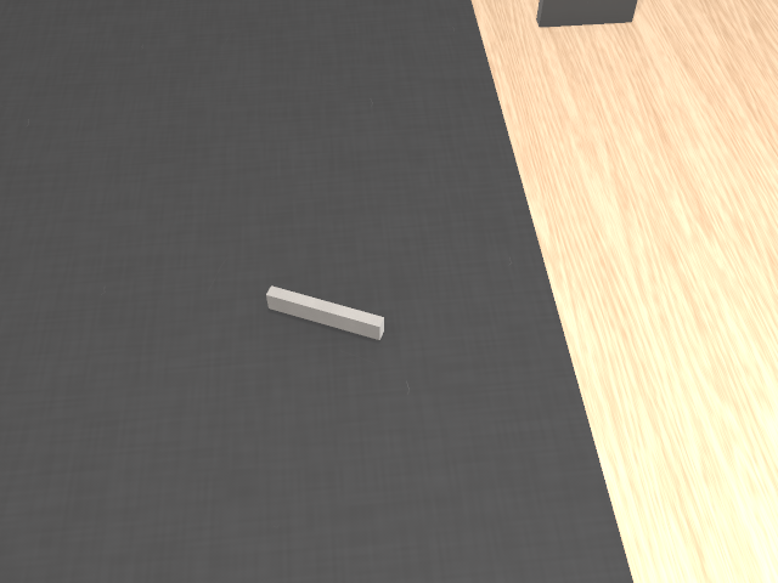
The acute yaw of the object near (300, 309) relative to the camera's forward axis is 71 deg.
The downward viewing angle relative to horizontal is 51 deg.
